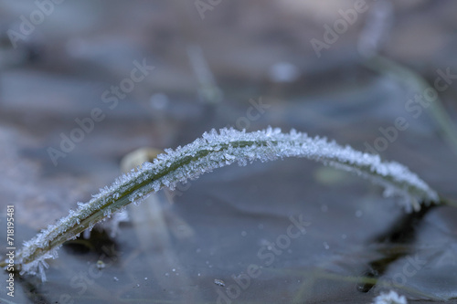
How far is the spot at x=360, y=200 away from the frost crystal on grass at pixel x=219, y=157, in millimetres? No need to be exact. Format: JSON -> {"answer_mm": 43}
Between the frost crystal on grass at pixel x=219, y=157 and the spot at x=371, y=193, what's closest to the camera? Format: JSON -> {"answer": "frost crystal on grass at pixel x=219, y=157"}
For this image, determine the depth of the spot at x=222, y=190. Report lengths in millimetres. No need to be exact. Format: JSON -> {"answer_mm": 159}
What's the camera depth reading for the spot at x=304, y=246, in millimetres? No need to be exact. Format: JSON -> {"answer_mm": 144}
